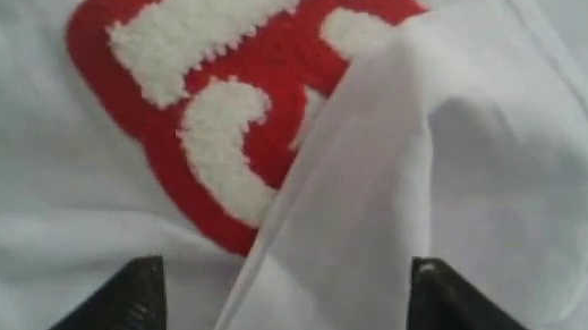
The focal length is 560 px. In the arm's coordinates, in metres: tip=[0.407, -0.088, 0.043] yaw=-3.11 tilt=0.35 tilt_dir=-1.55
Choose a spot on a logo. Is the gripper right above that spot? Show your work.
Logo: at (231, 28)
Where the gripper would land: (289, 260)
Error right in the picture ~ -0.015 m
Error up in the picture ~ 0.062 m
Picture right, in the arm's axes = (cos(yaw), sin(yaw)) = (cos(-3.11), sin(-3.11)) = (-1.000, -0.032)
Picture up, in the arm's axes = (-sin(yaw), cos(yaw)) = (0.032, -1.000)
Move = error right * picture right + error up * picture up = -0.015 * (-1.000, -0.032) + 0.062 * (0.032, -1.000) = (0.017, -0.062) m
Goal = tip + move = (0.407, -0.088) + (0.017, -0.062) = (0.424, -0.150) m
Distance to move = sqrt(0.017**2 + (-0.062)**2) = 0.064 m
Lined up (within 0.02 m)? 0.064 >= 0.02, so no
